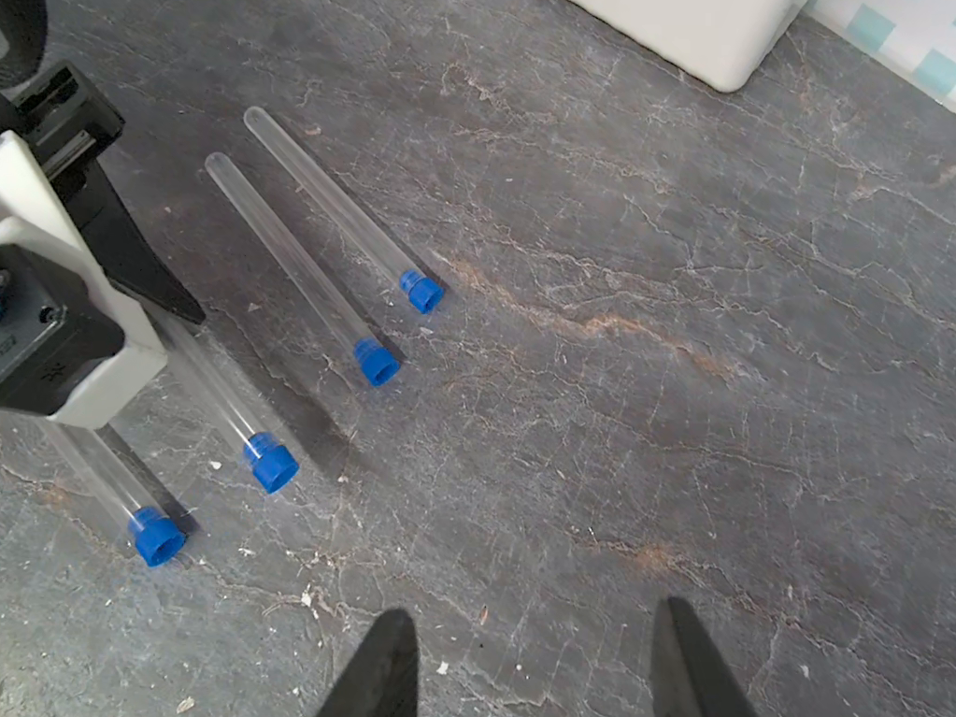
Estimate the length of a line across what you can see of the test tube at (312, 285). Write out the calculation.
Real size ≈ 16.0 cm
Edges: (207, 157), (389, 379)
Size in pixels = √((389 − 207)² + (379 − 157)²) = 287 px
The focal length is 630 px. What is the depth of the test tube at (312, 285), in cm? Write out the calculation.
Distance = focal length × real size / size in pixels = 630 × 16.0 / 287 = 35.1 cm
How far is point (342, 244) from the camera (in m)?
0.349
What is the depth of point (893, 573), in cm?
30.3
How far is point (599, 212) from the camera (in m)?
0.377
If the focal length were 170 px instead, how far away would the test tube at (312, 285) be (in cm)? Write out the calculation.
Distance = focal length × real size / size in pixels = 170 × 16.0 / 287 = 9.5 cm
